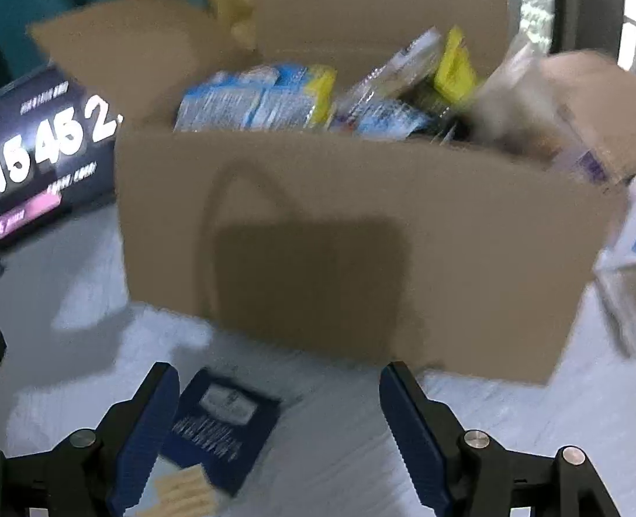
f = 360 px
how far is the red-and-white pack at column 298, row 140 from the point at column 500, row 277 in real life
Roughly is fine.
I don't see any red-and-white pack in this image.
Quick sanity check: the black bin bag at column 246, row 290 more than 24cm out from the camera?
I can't see the black bin bag here.
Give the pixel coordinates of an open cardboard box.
column 343, row 240
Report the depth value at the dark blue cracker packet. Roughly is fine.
Approximately 16cm
